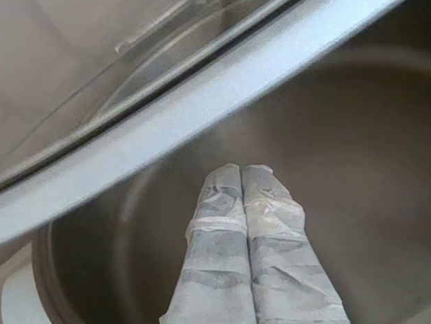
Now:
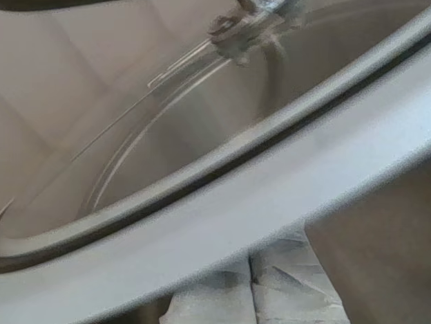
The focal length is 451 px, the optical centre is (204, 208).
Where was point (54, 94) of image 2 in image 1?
[23, 59]
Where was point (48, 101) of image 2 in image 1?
[17, 66]
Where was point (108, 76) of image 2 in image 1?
[78, 41]
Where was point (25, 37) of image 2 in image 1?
out of view
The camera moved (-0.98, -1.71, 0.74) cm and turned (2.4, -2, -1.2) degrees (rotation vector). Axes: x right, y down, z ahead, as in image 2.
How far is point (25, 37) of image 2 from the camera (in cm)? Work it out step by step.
In image 1: out of view, so can't triangulate
Depth by eye ≈ 37.4 cm
